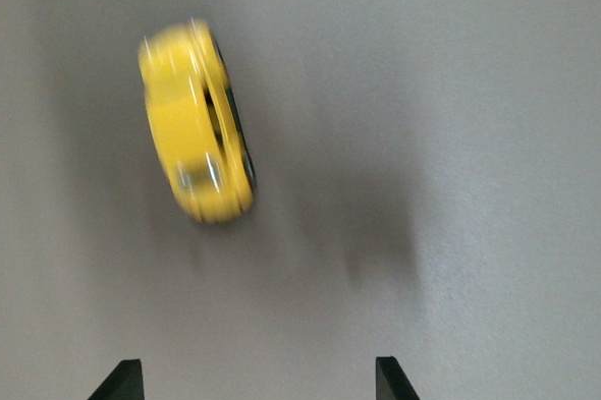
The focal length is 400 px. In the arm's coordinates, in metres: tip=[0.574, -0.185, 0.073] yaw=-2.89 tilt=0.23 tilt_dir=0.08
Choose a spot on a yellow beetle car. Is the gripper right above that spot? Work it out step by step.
Yellow beetle car: pixel (196, 124)
Where the gripper would land: (295, 309)
Offset right in the image ≈ -0.039 m
Offset up in the image ≈ 0.104 m
Image right, in the arm's axes = (cos(yaw), sin(yaw)) = (cos(-2.89), sin(-2.89)) = (-0.969, -0.249)
Image up, in the arm's axes = (-sin(yaw), cos(yaw)) = (0.249, -0.969)
Move = offset right × image right + offset up × image up = -0.039 × (-0.969, -0.249) + 0.104 × (0.249, -0.969) = (0.064, -0.091) m
Target = tip + move = (0.574, -0.185) + (0.064, -0.091) = (0.638, -0.276) m
Length of the move = √(0.064² + (-0.091)²) = 0.111 m
Lined up (within 0.02 m)? 0.111 ≥ 0.02, so no
